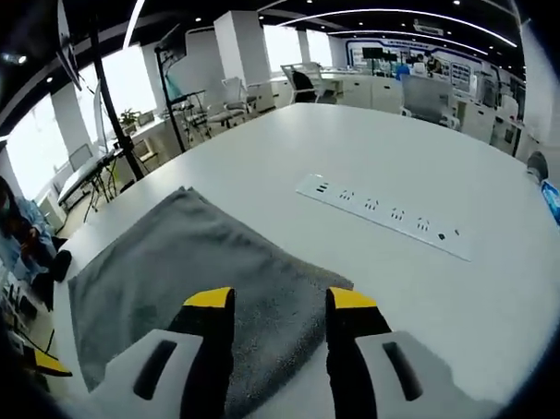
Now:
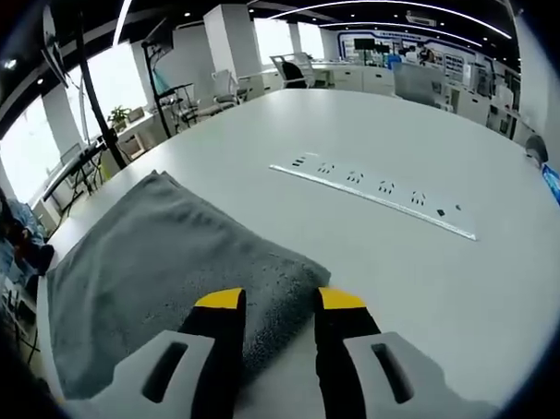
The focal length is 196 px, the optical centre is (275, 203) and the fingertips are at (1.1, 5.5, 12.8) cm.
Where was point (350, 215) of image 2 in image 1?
[366, 239]
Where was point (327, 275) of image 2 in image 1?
[350, 286]
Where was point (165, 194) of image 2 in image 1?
[197, 212]
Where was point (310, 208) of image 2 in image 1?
[333, 232]
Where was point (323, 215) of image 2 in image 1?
[344, 239]
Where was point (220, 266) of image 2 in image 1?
[262, 282]
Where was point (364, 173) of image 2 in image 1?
[379, 201]
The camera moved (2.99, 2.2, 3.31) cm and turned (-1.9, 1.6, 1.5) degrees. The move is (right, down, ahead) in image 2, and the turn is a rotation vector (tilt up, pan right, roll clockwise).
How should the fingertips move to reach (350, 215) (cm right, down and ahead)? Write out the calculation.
Same point in image 1: (366, 239)
Lens distortion: too large to triangulate
Depth ≈ 18.7 cm
Right of the camera ≈ 7.6 cm
Down from the camera ≈ 1.3 cm
From the fingertips = (right, down, depth) - fingertips = (7.6, 1.3, 18.7) - (1.1, 5.5, 12.8) = (6.5, -4.2, 5.9) cm
Between the fingers? no
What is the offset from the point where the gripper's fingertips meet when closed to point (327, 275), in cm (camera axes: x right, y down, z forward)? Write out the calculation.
Same point in image 1: (350, 286)
Lens distortion: too large to triangulate
Depth ≈ 13.4 cm
Right of the camera ≈ 3.9 cm
Down from the camera ≈ 5.4 cm
From the fingertips = (right, down, depth) - fingertips = (3.9, 5.4, 13.4) - (1.1, 5.5, 12.8) = (2.8, -0.1, 0.6) cm
Between the fingers? maybe
